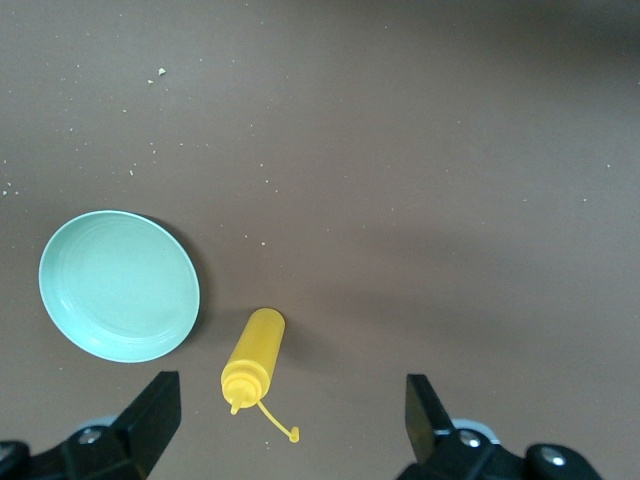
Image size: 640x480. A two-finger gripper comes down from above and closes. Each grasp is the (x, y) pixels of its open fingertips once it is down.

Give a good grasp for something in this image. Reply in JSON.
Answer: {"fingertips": [[200, 385], [288, 377]]}

